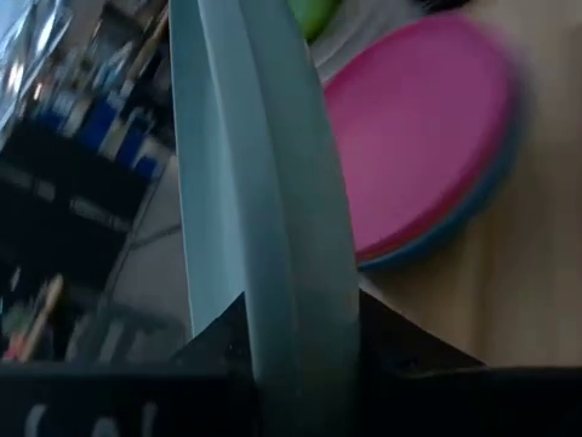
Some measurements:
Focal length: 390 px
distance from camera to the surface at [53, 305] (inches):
88
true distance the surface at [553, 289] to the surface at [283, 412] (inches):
9
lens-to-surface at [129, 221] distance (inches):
138
